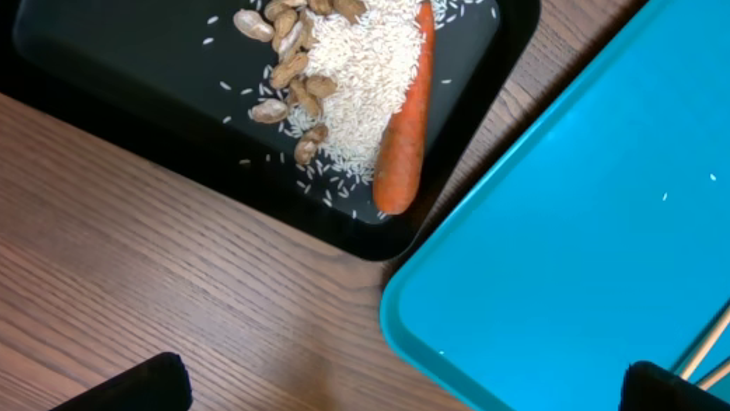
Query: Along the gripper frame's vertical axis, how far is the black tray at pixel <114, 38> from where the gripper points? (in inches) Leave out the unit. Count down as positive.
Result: -2.0
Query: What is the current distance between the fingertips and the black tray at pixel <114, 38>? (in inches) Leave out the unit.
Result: 10.8
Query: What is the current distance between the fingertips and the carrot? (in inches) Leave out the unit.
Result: 7.6
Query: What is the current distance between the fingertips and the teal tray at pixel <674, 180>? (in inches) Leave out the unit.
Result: 12.0
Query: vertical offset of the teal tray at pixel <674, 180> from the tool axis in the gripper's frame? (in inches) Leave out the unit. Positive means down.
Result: 1.8
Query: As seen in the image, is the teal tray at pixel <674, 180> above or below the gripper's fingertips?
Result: above
